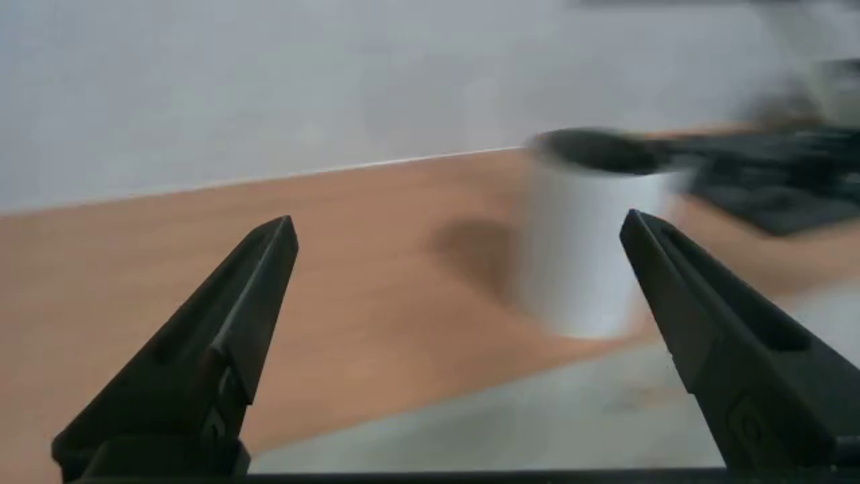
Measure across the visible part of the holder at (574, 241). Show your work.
Real span: about 22.1 cm
Endpoints: (542, 319), (621, 133)
Span in pixels = sqrt((621 - 542)^2 + (319 - 133)^2) = 202 px
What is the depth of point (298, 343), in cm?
48.2
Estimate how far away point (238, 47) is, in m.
0.733
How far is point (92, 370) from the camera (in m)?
0.444
